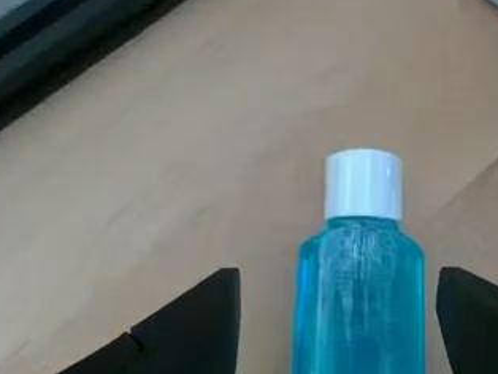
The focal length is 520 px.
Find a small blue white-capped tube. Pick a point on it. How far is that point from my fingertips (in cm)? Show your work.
Where the fingertips would meet: pixel (337, 285), depth: about 11.0 cm
Small blue white-capped tube: pixel (360, 333), depth: about 12.9 cm
Forward = object depth - fingertip depth = 12.9 - 11.0 = 1.9 cm
Right of the fingertips: about 0.8 cm
Down from the fingertips: about 1.6 cm
Distance = sqrt(forward^2 + right^2 + down^2) = sqrt(1.9^2 + 0.8^2 + 1.6^2) = 2.6 cm
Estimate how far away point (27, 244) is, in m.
0.16
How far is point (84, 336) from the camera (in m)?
0.15
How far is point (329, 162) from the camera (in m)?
0.15
